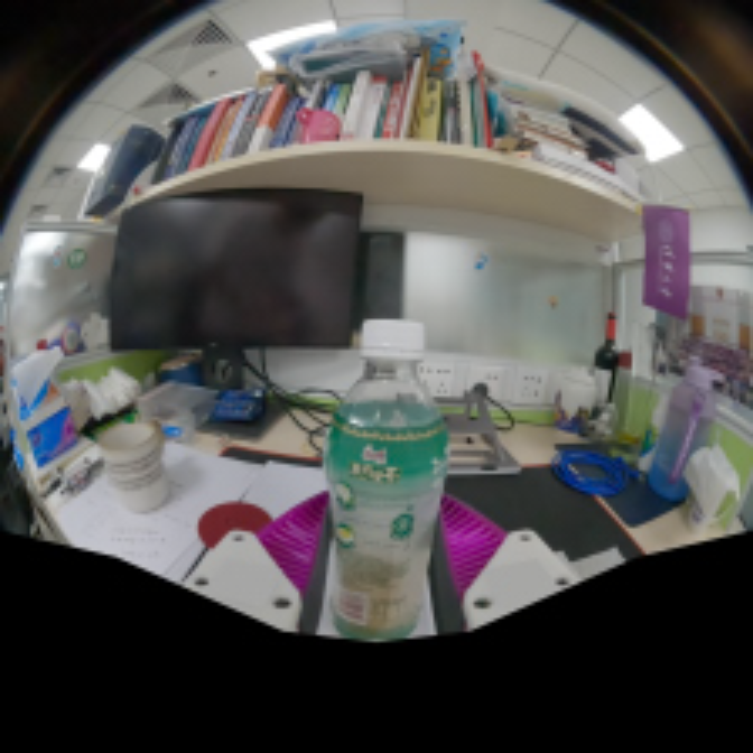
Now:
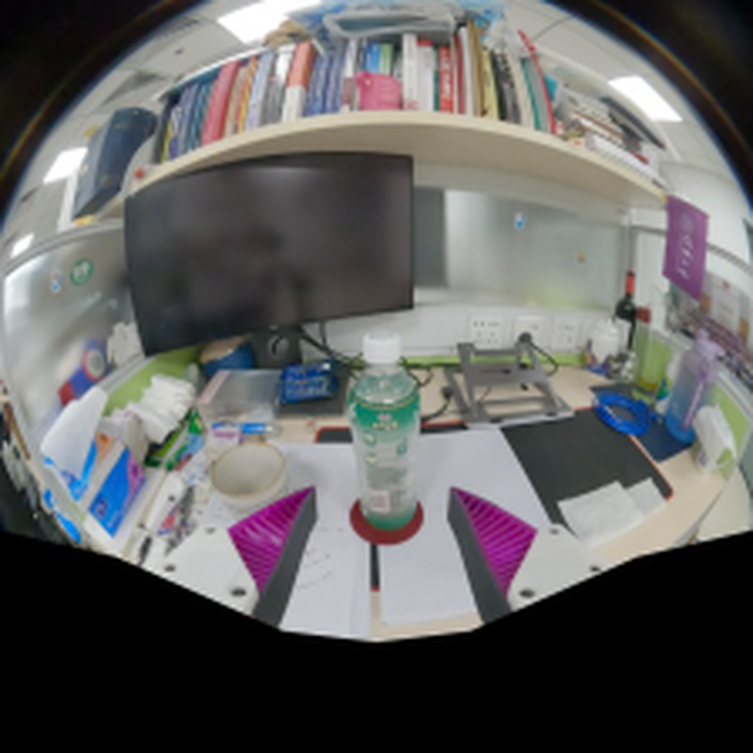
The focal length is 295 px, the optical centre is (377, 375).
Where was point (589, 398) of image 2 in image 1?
[550, 455]
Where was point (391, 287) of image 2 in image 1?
[329, 323]
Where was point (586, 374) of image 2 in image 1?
[552, 432]
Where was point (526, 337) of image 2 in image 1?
[480, 388]
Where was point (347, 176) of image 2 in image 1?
[298, 211]
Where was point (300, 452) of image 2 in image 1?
[200, 458]
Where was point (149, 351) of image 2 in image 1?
[115, 345]
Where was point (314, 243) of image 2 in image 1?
[259, 271]
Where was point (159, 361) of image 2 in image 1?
[122, 358]
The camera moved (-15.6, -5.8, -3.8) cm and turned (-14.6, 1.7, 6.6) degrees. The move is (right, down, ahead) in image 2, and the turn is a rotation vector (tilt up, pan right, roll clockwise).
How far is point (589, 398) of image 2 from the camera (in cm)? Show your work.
Match in image 1: (550, 455)
Lens distortion: too large to triangulate
Depth ≈ 52.1 cm
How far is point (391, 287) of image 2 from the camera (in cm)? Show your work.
Match in image 1: (329, 323)
Lens distortion: small
Corrected for the turn = (329, 323) rotated by (14.6, -1.7, -6.6) degrees = (305, 247)
Shift in x = 305 - 391 = -86 px
Pixels from centre = 305 - 377 = -72 px
Depth = (focal length * move right - pixels from centre * move ahead) / shift = (295 * (-15.6) - (-72) * (-3.8)) / (-86) = (-4602 - 273.6) / (-86) = -4875.6 / (-86) = 56.7 cm
